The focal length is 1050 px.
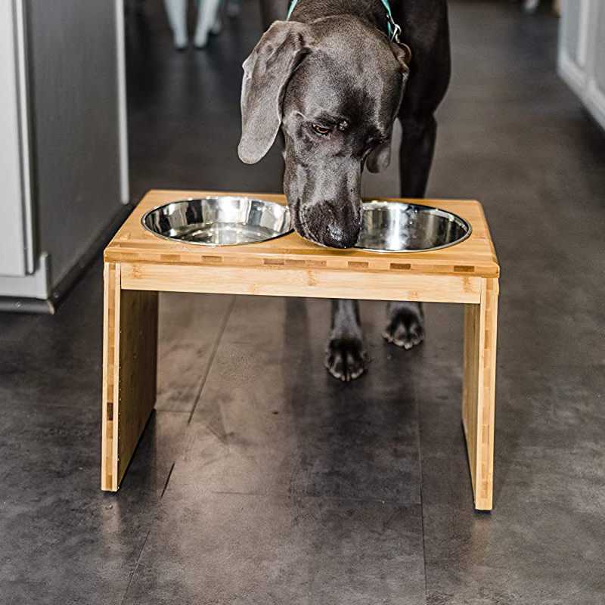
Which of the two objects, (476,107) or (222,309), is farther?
(476,107)

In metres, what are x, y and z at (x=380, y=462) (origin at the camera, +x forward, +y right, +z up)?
(1.88, 0.14, -0.29)

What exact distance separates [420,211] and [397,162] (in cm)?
211

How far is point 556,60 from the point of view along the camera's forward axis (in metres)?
6.09

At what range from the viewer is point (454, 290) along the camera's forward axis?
5.35 ft

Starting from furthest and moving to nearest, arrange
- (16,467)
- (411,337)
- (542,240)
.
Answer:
(542,240), (411,337), (16,467)

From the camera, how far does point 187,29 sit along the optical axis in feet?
23.4

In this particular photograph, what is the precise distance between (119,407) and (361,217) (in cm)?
51

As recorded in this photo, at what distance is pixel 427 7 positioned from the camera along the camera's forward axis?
7.17 feet

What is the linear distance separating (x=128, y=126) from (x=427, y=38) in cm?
257

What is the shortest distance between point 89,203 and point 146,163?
112 centimetres

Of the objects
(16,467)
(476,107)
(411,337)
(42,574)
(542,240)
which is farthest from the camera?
(476,107)

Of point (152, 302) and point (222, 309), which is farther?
point (222, 309)

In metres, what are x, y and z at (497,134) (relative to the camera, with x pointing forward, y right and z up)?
(4.45, 0.83, 0.71)

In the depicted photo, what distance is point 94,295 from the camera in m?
2.67

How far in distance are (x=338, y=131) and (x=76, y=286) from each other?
4.04 ft

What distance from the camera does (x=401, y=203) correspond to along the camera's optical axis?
1954 mm

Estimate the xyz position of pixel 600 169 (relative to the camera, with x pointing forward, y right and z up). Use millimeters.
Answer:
(3910, 1107, 492)

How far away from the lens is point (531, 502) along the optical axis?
5.74ft

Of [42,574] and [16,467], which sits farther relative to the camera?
[16,467]

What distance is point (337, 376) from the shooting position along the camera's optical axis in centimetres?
221

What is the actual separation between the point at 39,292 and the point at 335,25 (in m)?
1.16

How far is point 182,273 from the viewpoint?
1639 millimetres
